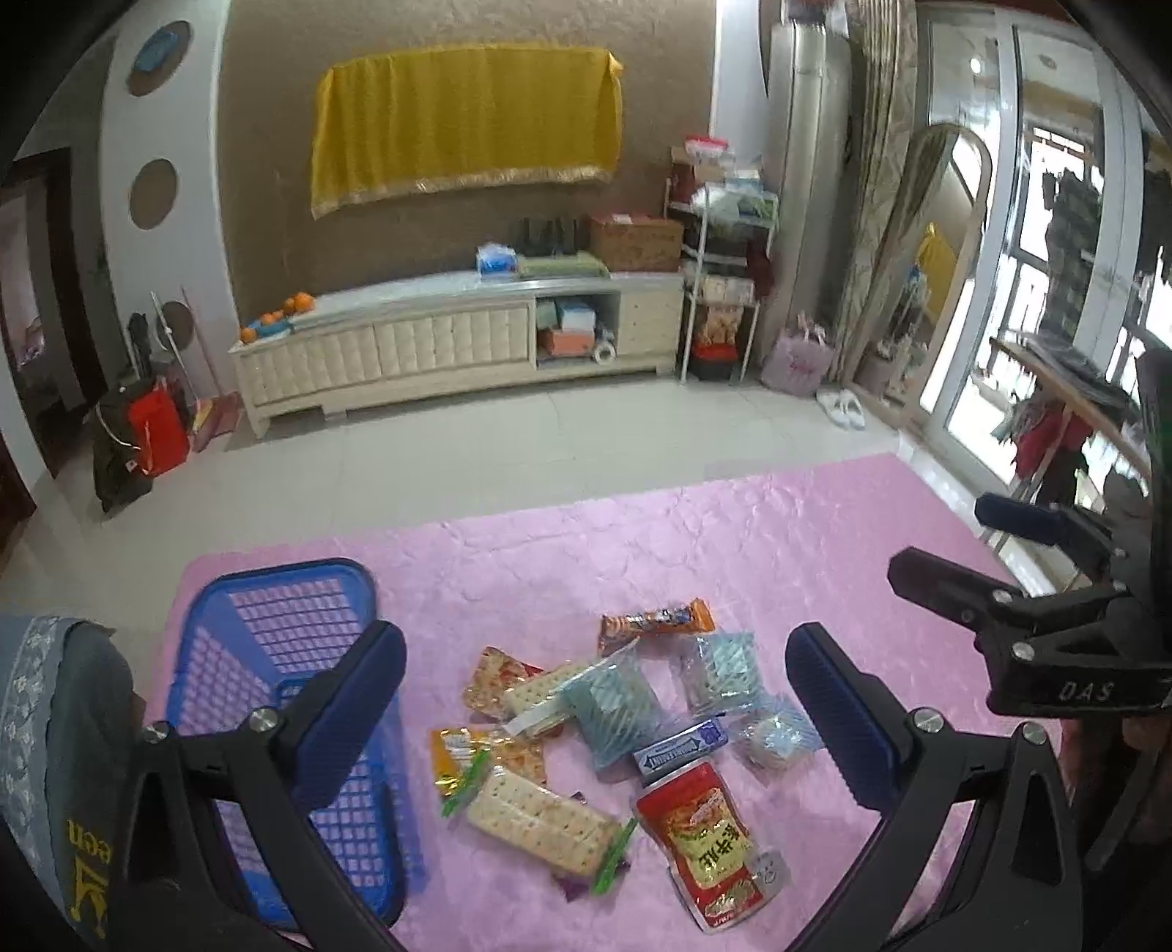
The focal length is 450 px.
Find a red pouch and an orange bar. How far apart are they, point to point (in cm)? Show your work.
Red pouch: pixel (704, 843), depth ≈ 23.3 cm
Orange bar: pixel (656, 623), depth ≈ 37.7 cm
Offset in the image plane ≈ 13.0 cm
Depth offset = 37.7 − 23.3 = 14.4 cm
Distance = √(offset in the image plane² + depth offset²) = √(13.0² + 14.4²) = 19.4 cm
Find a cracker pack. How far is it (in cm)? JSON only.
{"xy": [543, 813], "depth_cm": 25.1}
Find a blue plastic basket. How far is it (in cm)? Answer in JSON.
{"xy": [242, 630], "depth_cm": 27.6}
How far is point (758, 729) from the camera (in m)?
0.31
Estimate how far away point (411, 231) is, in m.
1.38
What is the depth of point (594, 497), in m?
1.19
